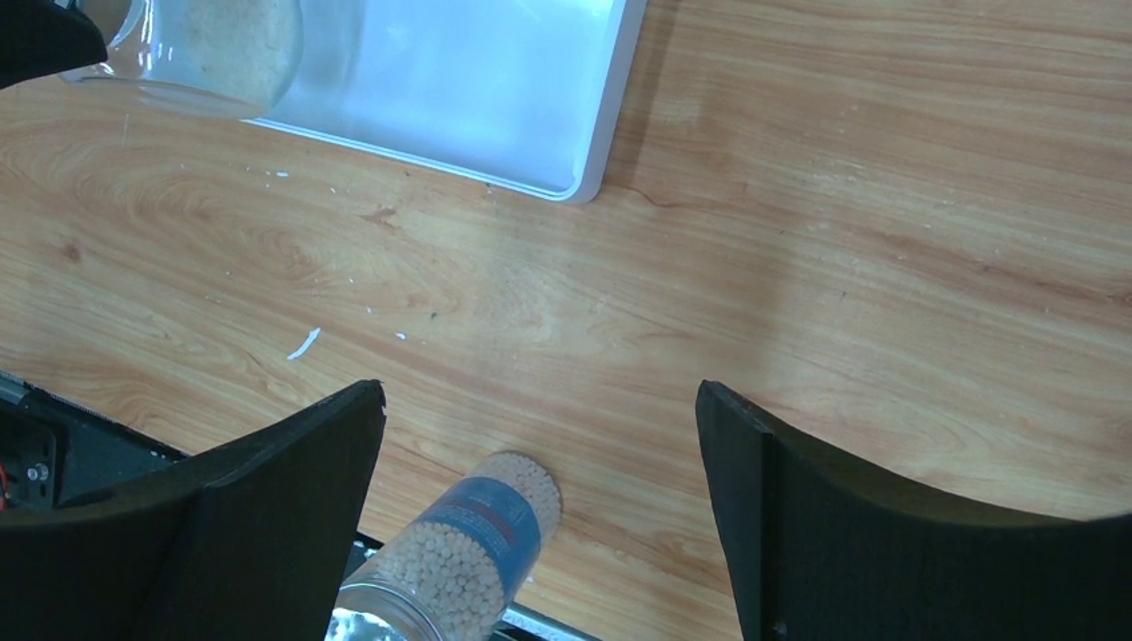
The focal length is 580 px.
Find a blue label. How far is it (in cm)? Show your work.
Pixel: (481, 506)
Endpoints: (449, 490), (533, 564)
Apparent size = √((533 - 449)² + (564 - 490)²) = 112 px
Physical size ≈ 5.3 cm
Distance = focal length × physical size / apparent size = 580 × 5.3 / 112 = 27.4 cm
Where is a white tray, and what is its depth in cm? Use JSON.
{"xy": [469, 87], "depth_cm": 30.7}
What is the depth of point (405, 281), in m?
0.338
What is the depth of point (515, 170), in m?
0.305
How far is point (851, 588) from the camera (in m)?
0.070
